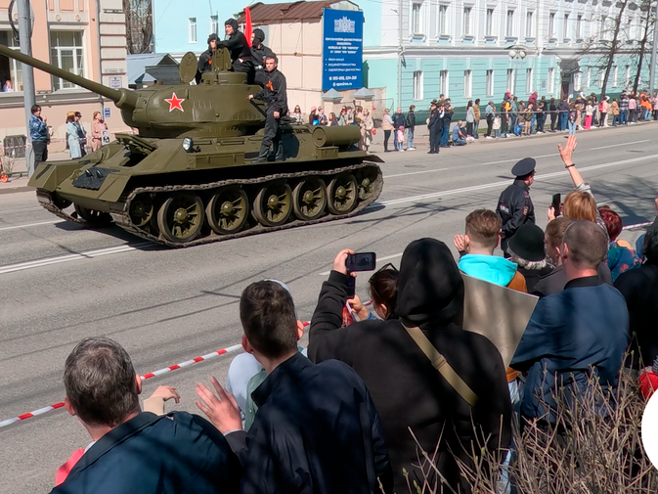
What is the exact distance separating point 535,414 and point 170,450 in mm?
2025

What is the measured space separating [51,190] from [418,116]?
26.0 metres

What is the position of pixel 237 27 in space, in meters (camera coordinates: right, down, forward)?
(-1.60, -3.81, 14.06)

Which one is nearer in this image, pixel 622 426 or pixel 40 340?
pixel 622 426

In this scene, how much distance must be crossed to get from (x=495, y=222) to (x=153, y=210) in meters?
7.81

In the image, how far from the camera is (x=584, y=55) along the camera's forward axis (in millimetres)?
48908

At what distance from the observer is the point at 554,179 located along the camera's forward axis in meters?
19.5

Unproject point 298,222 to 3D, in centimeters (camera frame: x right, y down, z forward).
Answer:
(-53, -43, 1422)

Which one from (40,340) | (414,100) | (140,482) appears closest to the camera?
(140,482)

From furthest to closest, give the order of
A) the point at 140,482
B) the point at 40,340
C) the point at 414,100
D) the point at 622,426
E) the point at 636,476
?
the point at 414,100 > the point at 40,340 > the point at 622,426 > the point at 636,476 > the point at 140,482

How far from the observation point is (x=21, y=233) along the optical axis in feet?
43.4

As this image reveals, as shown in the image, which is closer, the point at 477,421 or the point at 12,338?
the point at 477,421

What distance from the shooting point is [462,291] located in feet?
11.2

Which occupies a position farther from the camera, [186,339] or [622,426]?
[186,339]

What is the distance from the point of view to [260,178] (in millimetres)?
13380

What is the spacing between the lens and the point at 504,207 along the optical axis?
8.88 m

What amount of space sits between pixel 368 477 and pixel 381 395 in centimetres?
37

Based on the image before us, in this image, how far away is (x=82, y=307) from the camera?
912 cm

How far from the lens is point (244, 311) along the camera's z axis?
10.8ft

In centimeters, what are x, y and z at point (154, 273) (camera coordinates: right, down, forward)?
(-233, 35, 1082)

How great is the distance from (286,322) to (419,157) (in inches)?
925

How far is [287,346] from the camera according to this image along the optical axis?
3219 millimetres

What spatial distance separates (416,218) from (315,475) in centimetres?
1201
